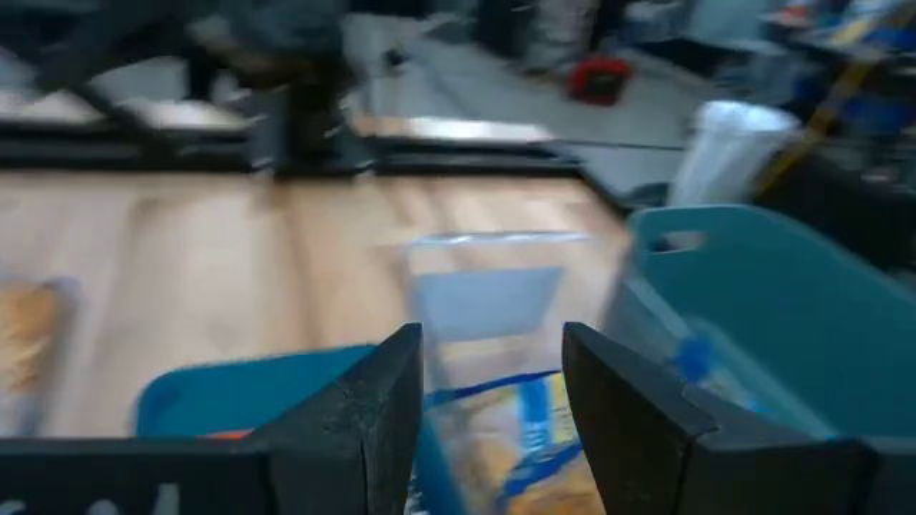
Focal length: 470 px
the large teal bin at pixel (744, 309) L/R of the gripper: Right
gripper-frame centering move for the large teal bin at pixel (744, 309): Right by 0.246 m / down by 0.132 m
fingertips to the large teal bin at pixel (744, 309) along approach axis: 0.276 m
